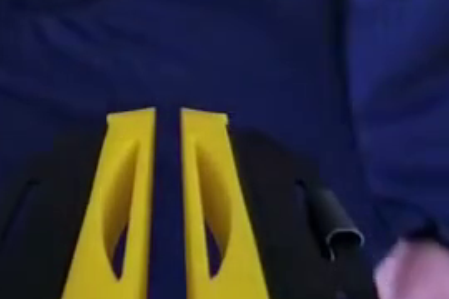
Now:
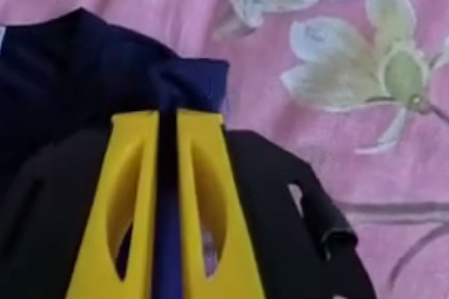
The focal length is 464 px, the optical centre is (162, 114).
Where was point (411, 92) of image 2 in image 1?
out of view
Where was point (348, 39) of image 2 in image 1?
out of view
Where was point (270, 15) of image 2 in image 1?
out of view
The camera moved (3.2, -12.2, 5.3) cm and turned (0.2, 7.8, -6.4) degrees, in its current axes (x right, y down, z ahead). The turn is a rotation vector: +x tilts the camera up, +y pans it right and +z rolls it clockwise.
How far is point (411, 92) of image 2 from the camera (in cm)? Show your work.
Match in image 1: out of view, so can't triangulate
Estimated depth ≈ 19.1 cm
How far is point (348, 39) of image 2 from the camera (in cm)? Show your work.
Match in image 1: out of view, so can't triangulate
Estimated depth ≈ 20.6 cm
